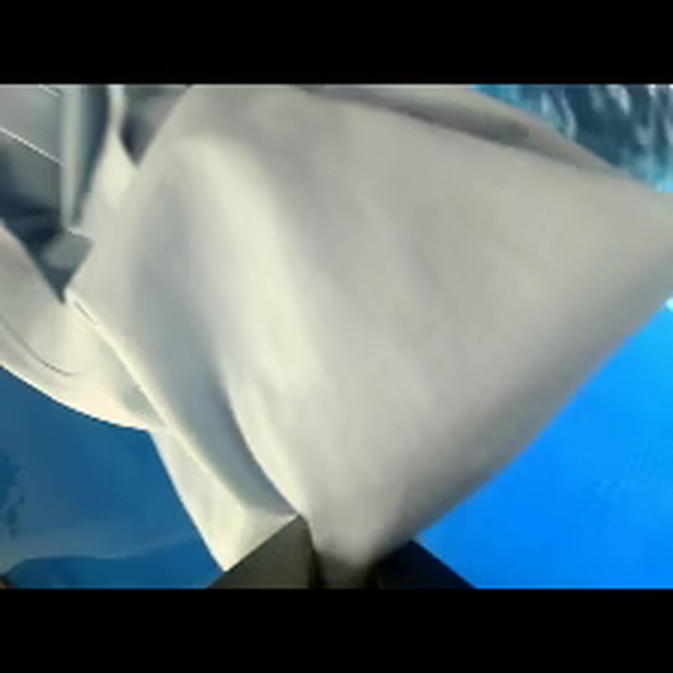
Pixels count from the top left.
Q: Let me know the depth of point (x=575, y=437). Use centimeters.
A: ~19.4 centimeters
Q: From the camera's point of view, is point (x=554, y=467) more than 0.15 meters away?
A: yes
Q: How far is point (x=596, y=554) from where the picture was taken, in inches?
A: ~7.8 inches
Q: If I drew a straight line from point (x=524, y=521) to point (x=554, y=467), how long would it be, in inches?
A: ~0.8 inches
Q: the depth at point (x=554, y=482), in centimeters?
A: ~20.1 centimeters
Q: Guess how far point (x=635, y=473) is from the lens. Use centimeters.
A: ~18.6 centimeters
